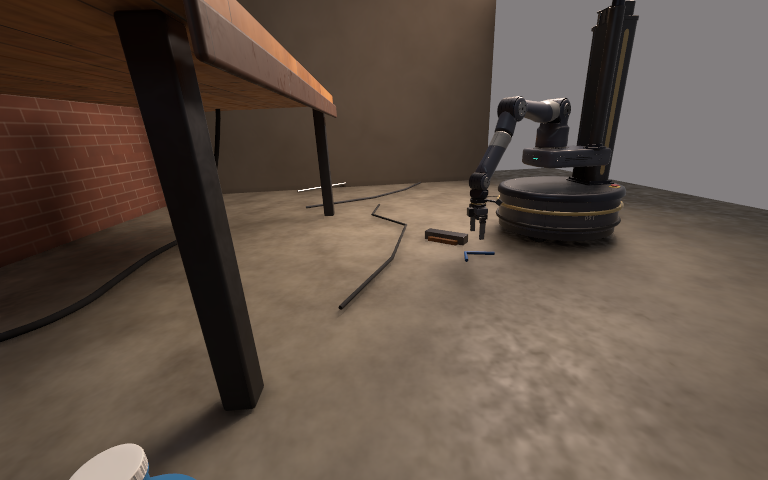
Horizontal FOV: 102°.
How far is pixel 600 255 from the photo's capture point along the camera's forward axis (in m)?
1.376

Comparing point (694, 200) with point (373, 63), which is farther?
point (373, 63)

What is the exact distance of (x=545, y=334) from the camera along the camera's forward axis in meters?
0.881

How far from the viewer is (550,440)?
23.10 inches

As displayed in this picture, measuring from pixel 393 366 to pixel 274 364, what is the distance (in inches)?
12.23

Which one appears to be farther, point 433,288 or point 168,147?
point 433,288

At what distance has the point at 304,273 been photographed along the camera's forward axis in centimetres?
134.7

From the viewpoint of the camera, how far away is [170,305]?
114.0 centimetres

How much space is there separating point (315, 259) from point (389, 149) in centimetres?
215.6

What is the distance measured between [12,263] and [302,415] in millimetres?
2036

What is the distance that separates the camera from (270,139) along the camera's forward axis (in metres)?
3.244

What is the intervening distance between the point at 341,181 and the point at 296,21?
152.2 cm

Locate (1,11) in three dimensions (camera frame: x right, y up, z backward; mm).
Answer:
(-524, 313, -430)

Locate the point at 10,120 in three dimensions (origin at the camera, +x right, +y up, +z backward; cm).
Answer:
(-199.4, 63.8, -167.7)

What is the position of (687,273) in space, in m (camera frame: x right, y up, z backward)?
(1.141, -0.126, -1.181)

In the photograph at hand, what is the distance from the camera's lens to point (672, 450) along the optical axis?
0.558 metres

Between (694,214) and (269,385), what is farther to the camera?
(694,214)

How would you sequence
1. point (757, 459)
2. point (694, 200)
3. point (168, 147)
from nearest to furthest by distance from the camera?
point (168, 147)
point (757, 459)
point (694, 200)

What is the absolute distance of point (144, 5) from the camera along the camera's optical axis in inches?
17.09

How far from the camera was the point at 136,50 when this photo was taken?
0.456 m

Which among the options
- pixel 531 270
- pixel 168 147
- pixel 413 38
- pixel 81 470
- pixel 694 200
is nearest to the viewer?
pixel 81 470

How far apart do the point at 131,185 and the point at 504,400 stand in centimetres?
300.8

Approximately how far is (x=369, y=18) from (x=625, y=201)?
268.1 cm
